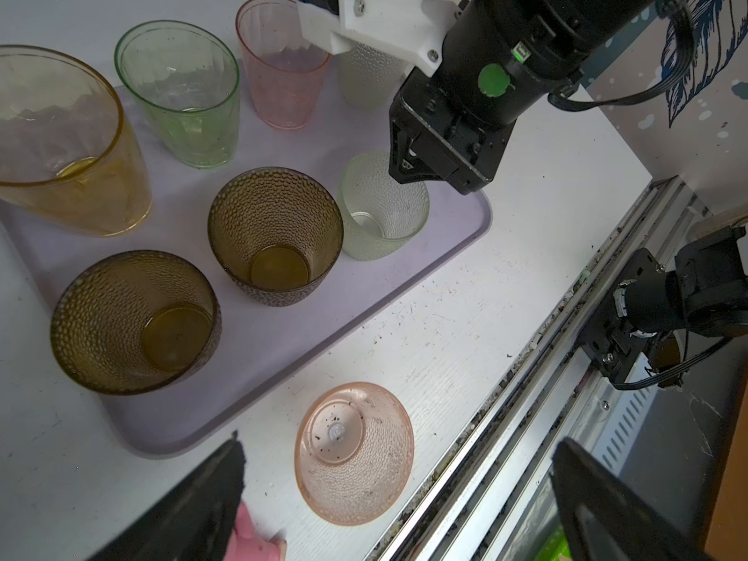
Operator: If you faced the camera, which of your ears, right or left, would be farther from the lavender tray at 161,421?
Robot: Left
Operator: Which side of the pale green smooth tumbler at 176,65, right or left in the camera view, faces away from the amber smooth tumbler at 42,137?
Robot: Right
